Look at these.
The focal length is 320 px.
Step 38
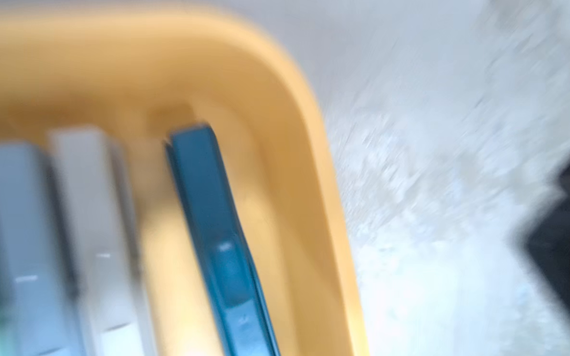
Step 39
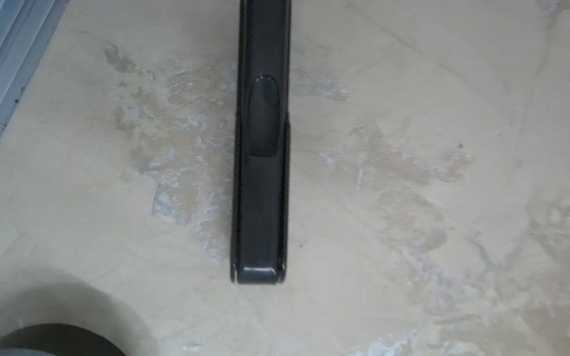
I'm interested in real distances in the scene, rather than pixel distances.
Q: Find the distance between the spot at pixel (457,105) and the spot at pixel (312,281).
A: roughly 129 millimeters
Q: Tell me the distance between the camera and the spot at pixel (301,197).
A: The spot at pixel (301,197) sits about 184 millimeters away.
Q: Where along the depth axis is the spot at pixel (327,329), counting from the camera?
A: Looks like 179 millimeters.
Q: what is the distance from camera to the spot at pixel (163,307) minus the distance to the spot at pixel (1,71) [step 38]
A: Around 55 millimeters deeper.
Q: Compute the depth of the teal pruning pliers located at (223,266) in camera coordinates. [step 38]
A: The depth is 156 millimeters.
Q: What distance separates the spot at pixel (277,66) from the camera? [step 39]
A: Estimated at 154 millimeters.
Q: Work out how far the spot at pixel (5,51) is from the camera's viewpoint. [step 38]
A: Roughly 101 millimeters from the viewpoint.
